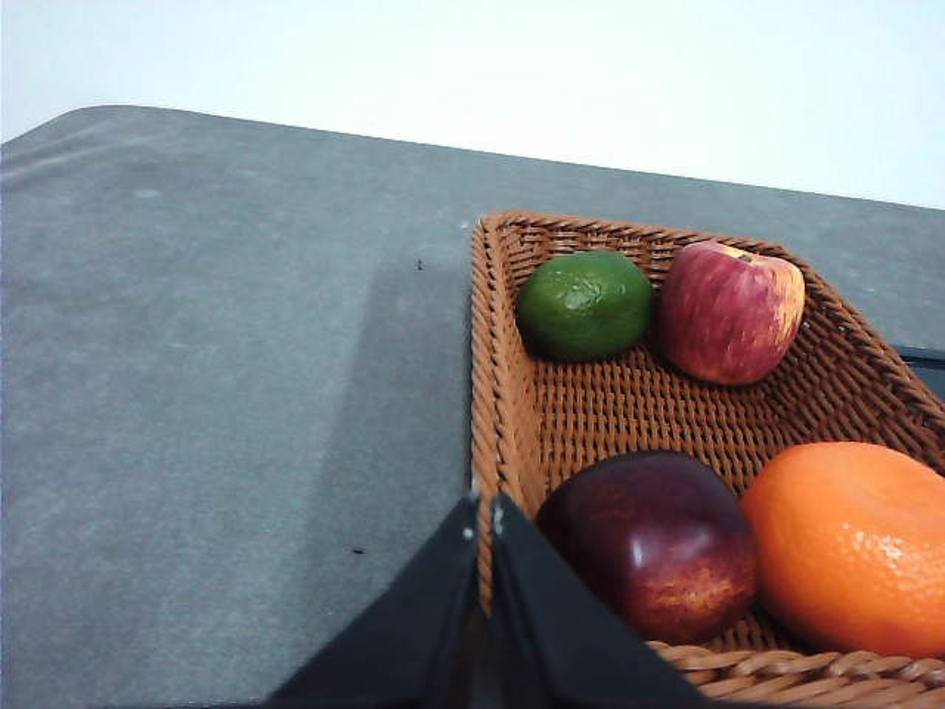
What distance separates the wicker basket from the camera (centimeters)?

32.3 centimeters.

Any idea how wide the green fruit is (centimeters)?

7.3 centimeters.

